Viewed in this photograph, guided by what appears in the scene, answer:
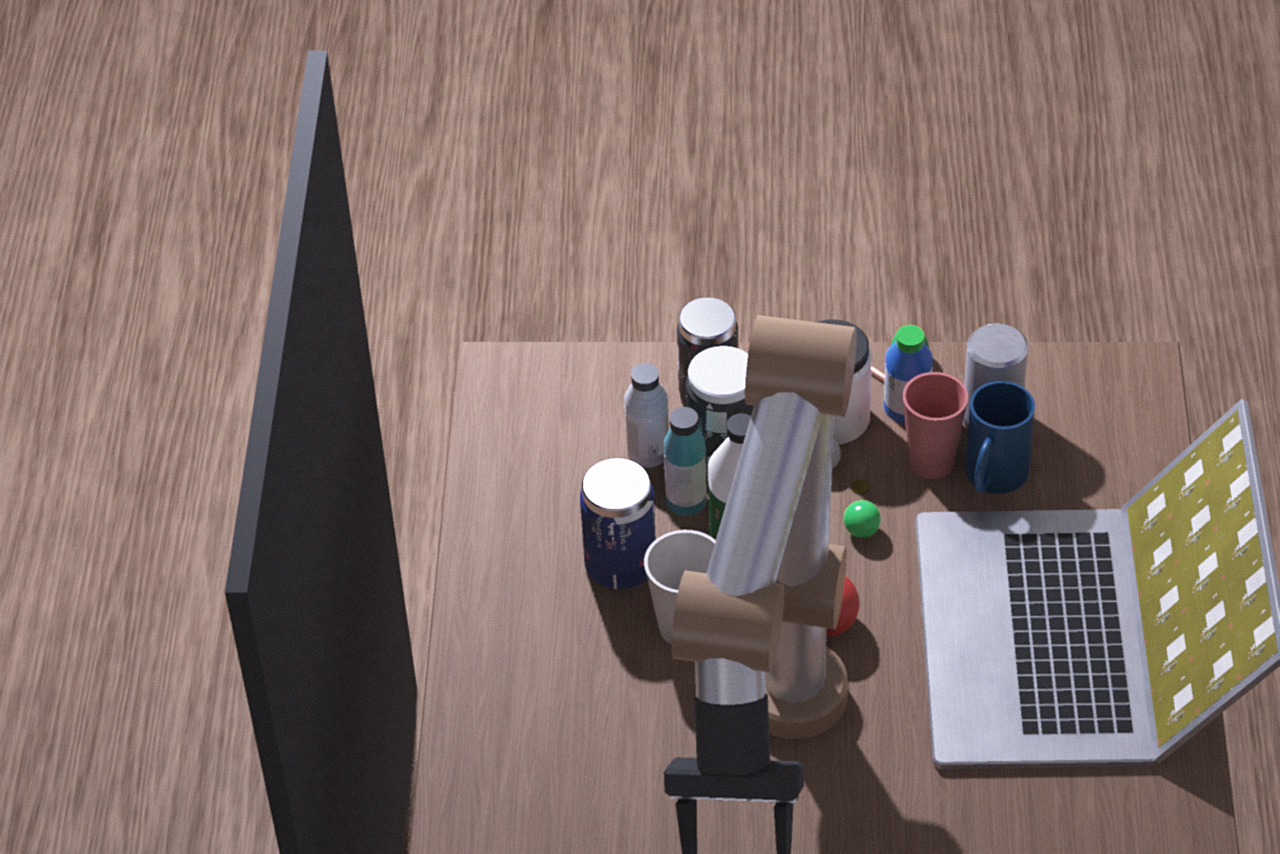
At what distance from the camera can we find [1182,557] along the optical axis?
3.180 m

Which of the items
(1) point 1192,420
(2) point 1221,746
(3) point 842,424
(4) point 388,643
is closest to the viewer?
(2) point 1221,746

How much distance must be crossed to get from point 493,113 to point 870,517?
167.7 cm

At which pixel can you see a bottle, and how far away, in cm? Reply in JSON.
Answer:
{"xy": [685, 463], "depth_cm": 328.3}

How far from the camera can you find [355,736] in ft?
11.321

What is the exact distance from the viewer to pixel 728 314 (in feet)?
11.068

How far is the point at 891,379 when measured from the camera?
3.385 metres

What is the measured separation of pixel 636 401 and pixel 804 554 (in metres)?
0.422

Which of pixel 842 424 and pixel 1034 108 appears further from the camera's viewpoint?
pixel 1034 108

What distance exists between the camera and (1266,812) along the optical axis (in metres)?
3.879

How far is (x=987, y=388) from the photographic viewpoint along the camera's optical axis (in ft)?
10.894

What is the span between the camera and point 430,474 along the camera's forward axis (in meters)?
4.299

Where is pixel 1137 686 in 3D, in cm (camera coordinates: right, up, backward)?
(50.9, -26.5, -315.9)

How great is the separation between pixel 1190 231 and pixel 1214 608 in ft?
5.133

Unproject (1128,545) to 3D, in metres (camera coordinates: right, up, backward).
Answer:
(0.518, -0.126, -3.279)

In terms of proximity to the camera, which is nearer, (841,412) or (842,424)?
(841,412)

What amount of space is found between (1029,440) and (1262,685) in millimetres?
861

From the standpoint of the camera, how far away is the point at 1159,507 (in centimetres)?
325.2
